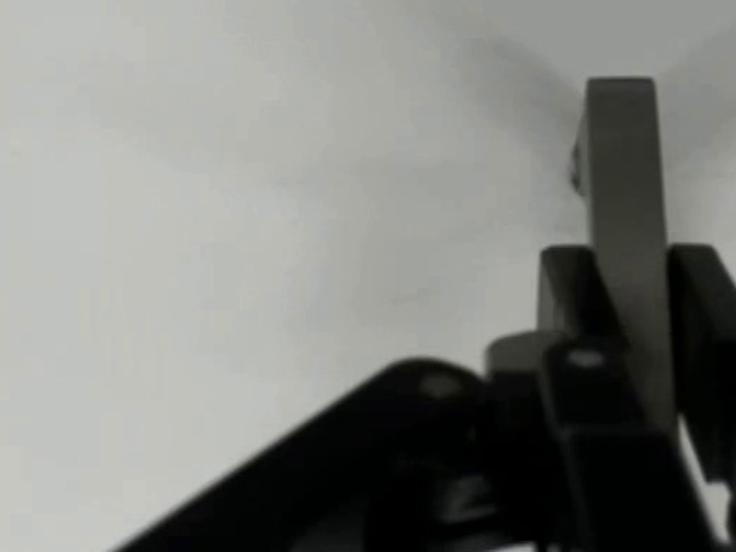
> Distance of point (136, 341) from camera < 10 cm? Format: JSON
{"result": false}
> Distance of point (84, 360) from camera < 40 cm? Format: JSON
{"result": true}
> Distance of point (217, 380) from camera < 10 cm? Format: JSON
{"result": false}
